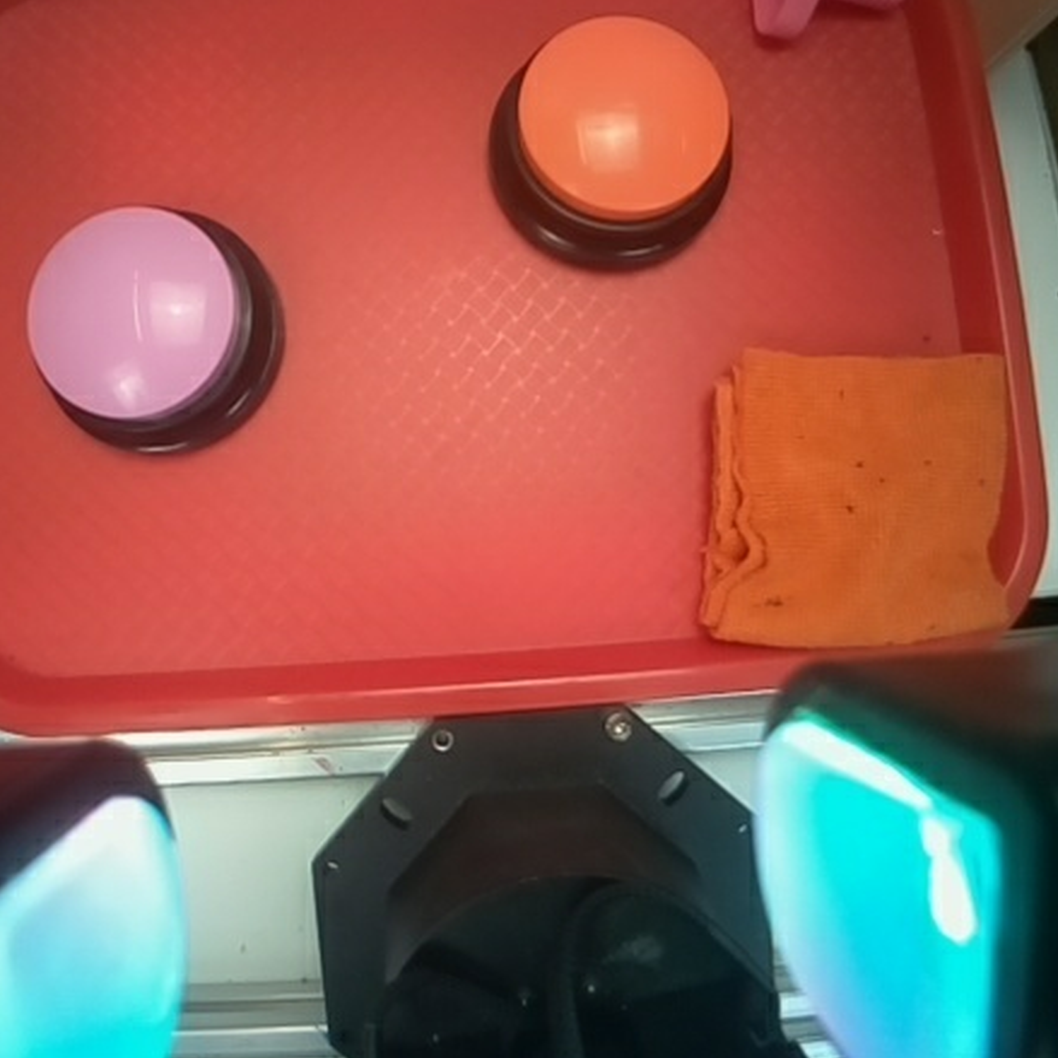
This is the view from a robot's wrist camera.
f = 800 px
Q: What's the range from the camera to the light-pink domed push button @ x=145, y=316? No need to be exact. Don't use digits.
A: twenty-five centimetres
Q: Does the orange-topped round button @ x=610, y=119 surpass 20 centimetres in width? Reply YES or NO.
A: NO
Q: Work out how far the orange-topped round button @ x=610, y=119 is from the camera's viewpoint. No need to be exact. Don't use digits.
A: twenty-five centimetres
